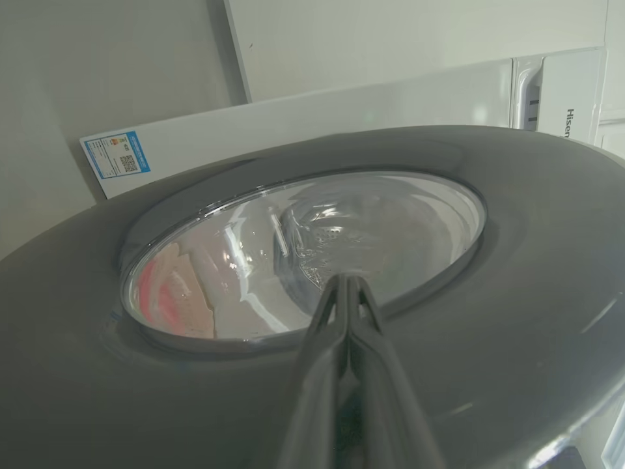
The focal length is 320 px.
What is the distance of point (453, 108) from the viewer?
0.337 m

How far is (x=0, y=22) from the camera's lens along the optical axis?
0.469 meters

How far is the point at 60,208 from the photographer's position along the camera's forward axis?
51.6cm

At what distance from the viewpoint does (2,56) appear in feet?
1.541

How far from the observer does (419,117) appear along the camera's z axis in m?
0.358

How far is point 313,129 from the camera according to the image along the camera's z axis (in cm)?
42.0

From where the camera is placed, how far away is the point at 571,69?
11.42 inches

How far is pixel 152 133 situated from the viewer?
0.473 metres
